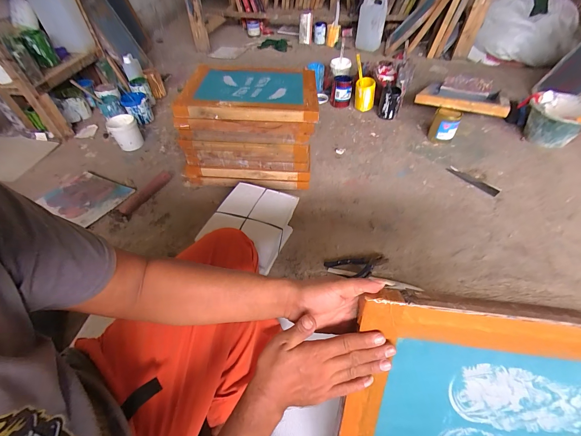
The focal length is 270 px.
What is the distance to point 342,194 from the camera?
103.9cm

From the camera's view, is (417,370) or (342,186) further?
(342,186)

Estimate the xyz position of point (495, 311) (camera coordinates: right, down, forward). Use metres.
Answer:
(0.250, 0.114, 0.328)

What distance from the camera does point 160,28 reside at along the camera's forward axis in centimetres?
199.8

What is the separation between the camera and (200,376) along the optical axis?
1.522 feet

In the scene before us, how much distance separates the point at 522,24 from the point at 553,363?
1.837m

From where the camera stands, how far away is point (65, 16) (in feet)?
3.850

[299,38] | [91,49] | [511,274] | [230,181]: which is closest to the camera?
[511,274]

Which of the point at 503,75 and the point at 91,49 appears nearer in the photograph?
the point at 91,49

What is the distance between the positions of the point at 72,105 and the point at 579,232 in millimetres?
2054

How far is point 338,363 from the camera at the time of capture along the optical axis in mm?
346

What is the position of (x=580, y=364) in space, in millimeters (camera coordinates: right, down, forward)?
(354, 179, 328)

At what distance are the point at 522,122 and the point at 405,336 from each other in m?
1.327

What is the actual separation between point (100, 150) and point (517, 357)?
1.461 metres

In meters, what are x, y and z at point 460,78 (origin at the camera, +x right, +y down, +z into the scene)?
(0.852, -0.698, 1.351)

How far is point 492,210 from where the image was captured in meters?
0.933

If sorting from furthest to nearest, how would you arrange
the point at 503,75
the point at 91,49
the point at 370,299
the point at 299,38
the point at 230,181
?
the point at 299,38 > the point at 503,75 > the point at 91,49 > the point at 230,181 > the point at 370,299

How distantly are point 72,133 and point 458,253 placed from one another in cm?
161.4

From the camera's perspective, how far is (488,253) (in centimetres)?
83.1

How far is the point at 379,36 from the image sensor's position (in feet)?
5.681

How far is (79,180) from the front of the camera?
1.037m

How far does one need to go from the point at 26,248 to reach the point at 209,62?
1915mm
